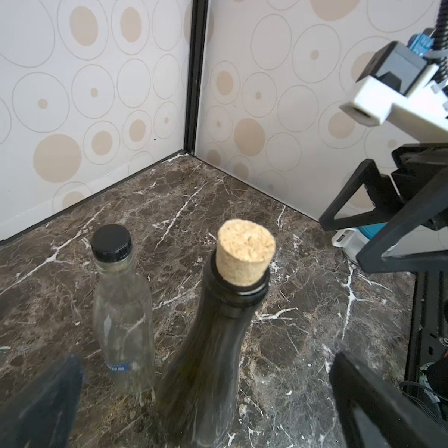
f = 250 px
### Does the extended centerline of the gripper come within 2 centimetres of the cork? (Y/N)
N.

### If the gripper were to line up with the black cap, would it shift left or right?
Left.

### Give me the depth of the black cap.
18.5 centimetres.

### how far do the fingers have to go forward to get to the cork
1.4 centimetres.

